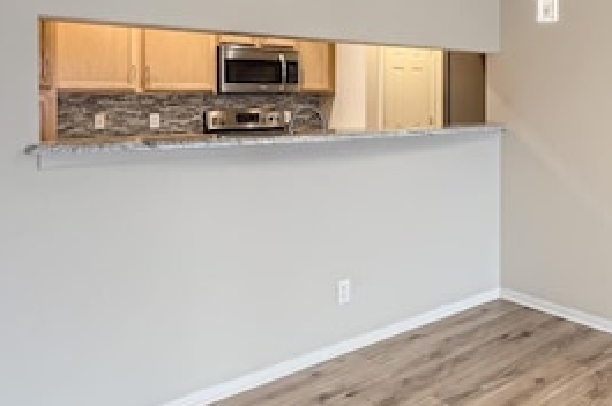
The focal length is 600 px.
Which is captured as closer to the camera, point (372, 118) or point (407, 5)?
point (407, 5)

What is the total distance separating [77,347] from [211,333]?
554 mm

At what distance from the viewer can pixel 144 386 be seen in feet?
9.64

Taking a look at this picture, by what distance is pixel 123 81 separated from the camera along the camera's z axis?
4725 mm

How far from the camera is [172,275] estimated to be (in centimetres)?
292

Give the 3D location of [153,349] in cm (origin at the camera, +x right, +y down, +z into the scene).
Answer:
(-60, 59, 293)

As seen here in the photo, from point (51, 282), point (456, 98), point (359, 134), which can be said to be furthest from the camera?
point (456, 98)

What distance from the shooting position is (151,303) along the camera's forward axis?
288cm

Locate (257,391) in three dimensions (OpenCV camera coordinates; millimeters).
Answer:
(-179, 858, 3178)

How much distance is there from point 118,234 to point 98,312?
1.03 feet

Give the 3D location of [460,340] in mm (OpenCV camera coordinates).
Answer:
(920, 777, 3538)

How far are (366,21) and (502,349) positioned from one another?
1.98 metres

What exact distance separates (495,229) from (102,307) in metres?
2.50

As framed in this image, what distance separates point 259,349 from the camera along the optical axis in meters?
3.23

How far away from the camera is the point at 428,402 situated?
9.53ft

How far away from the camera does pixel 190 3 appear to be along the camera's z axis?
270 centimetres

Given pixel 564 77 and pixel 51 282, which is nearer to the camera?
pixel 51 282

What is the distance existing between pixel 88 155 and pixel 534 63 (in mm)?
2619

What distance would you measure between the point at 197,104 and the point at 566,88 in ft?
9.95

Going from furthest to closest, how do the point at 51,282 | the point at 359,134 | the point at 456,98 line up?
the point at 456,98
the point at 359,134
the point at 51,282

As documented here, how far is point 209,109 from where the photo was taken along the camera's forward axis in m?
5.21

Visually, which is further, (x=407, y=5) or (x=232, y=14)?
(x=407, y=5)

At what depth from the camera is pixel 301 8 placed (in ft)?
9.85
